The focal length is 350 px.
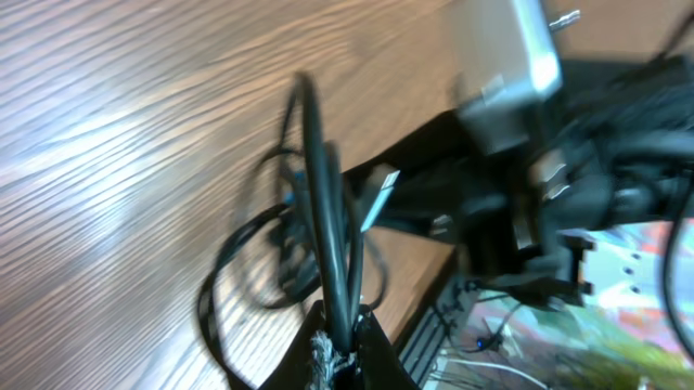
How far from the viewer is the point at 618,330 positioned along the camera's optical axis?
118.2 centimetres

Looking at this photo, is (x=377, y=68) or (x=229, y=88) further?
(x=377, y=68)

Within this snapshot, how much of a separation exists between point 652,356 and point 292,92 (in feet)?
4.75

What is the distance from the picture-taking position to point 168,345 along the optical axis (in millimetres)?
275

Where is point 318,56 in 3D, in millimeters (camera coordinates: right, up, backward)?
(-33, 153, -389)

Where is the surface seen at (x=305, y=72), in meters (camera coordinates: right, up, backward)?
(-0.046, 0.132, -0.375)

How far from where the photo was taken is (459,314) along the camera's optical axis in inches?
18.71

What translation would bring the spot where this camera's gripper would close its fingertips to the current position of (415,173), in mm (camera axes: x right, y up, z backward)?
(33, 44, -72)

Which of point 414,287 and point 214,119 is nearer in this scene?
point 214,119

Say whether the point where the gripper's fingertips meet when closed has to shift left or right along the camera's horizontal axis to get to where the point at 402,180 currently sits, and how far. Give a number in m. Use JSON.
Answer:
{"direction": "right", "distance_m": 0.027}

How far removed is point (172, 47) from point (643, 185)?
33.1 centimetres

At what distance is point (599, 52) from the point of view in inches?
28.26

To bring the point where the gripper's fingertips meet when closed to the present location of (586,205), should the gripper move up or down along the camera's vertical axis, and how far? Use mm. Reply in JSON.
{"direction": "up", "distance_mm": 29}

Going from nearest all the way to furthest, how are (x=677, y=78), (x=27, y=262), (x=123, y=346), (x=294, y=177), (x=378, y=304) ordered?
(x=677, y=78) → (x=27, y=262) → (x=123, y=346) → (x=294, y=177) → (x=378, y=304)

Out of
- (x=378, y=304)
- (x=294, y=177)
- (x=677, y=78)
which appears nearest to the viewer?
(x=677, y=78)

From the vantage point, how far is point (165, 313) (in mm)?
275

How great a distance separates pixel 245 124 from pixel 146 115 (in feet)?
0.27

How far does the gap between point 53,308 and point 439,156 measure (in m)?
0.27

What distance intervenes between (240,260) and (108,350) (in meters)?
0.11

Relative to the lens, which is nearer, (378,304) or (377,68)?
(378,304)

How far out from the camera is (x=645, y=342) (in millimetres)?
1136

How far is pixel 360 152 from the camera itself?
0.42 meters

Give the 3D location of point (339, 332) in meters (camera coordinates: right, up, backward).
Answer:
(-0.002, -0.029, -0.075)

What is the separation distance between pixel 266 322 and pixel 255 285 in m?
0.04

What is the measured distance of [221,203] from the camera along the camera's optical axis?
0.31 metres

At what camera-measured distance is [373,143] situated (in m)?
0.43

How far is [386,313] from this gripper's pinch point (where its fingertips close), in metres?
0.35
